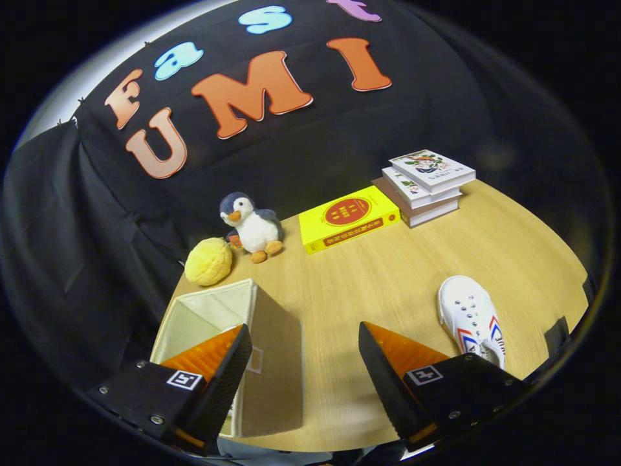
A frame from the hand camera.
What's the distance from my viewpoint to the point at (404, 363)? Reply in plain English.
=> It's 7.9 cm away.
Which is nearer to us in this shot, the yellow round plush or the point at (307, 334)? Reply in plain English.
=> The point at (307, 334) is closest.
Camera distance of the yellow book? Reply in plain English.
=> Depth: 54.1 cm.
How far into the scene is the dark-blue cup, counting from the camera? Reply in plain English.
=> I can't spot any dark-blue cup.
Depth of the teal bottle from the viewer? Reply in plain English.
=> I can't tell, because I don't see any teal bottle.
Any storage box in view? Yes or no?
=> yes
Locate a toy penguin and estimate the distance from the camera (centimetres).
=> (251, 226), 56.8 cm
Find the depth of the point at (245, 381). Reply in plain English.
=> I'd estimate 15.9 cm.
